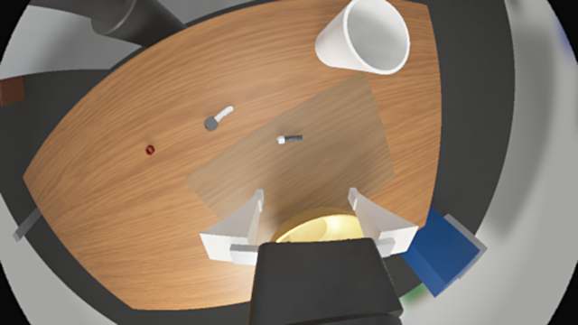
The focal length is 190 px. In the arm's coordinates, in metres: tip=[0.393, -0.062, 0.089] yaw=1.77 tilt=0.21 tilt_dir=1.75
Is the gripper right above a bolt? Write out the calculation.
Bolt: pixel (288, 138)
Where the gripper would land: (284, 152)
Error right in the picture ≈ 0.005 m
Error up in the picture ≈ 0.024 m
Picture right, in the arm's axes = (cos(yaw), sin(yaw)) = (cos(1.77), sin(1.77)) = (-0.198, 0.980)
Picture up, in the arm's axes = (-sin(yaw), cos(yaw)) = (-0.980, -0.198)
Move = error right * picture right + error up * picture up = 0.005 * (-0.198, 0.980) + 0.024 * (-0.980, -0.198) = (-0.025, 0.000) m
Target = tip + move = (0.393, -0.062) + (-0.025, 0.000) = (0.368, -0.062) m
Length of the move = sqrt((-0.025)^2 + 0.000^2) = 0.025 m
Lined up (within 0.02 m)? 0.025 >= 0.02, so no
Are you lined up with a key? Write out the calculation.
Key: pixel (216, 119)
Where the gripper would land: (284, 152)
Error right in the picture ≈ -0.089 m
Error up in the picture ≈ 0.055 m
Picture right, in the arm's axes = (cos(yaw), sin(yaw)) = (cos(1.77), sin(1.77)) = (-0.198, 0.980)
Picture up, in the arm's axes = (-sin(yaw), cos(yaw)) = (-0.980, -0.198)
Move = error right * picture right + error up * picture up = -0.089 * (-0.198, 0.980) + 0.055 * (-0.980, -0.198) = (-0.036, -0.098) m
Target = tip + move = (0.393, -0.062) + (-0.036, -0.098) = (0.357, -0.160) m
Length of the move = sqrt((-0.036)^2 + (-0.098)^2) = 0.104 m
Lined up (within 0.02 m)? 0.104 >= 0.02, so no
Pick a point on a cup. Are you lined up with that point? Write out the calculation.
Cup: pixel (368, 38)
Where the gripper would land: (284, 152)
Error right in the picture ≈ 0.098 m
Error up in the picture ≈ 0.161 m
Picture right, in the arm's axes = (cos(yaw), sin(yaw)) = (cos(1.77), sin(1.77)) = (-0.198, 0.980)
Picture up, in the arm's axes = (-sin(yaw), cos(yaw)) = (-0.980, -0.198)
Move = error right * picture right + error up * picture up = 0.098 * (-0.198, 0.980) + 0.161 * (-0.980, -0.198) = (-0.177, 0.064) m
Target = tip + move = (0.393, -0.062) + (-0.177, 0.064) = (0.216, 0.002) m
Length of the move = sqrt((-0.177)^2 + 0.064^2) = 0.188 m
Lined up (within 0.02 m)? 0.188 >= 0.02, so no
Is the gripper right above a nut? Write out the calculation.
Nut: pixel (147, 150)
Where the gripper would land: (284, 152)
Error right in the picture ≈ -0.199 m
Error up in the picture ≈ 0.024 m
Picture right, in the arm's axes = (cos(yaw), sin(yaw)) = (cos(1.77), sin(1.77)) = (-0.198, 0.980)
Picture up, in the arm's axes = (-sin(yaw), cos(yaw)) = (-0.980, -0.198)
Move = error right * picture right + error up * picture up = -0.199 * (-0.198, 0.980) + 0.024 * (-0.980, -0.198) = (0.016, -0.200) m
Target = tip + move = (0.393, -0.062) + (0.016, -0.200) = (0.409, -0.262) m
Length of the move = sqrt(0.016^2 + (-0.200)^2) = 0.201 m
Lined up (within 0.02 m)? 0.201 >= 0.02, so no
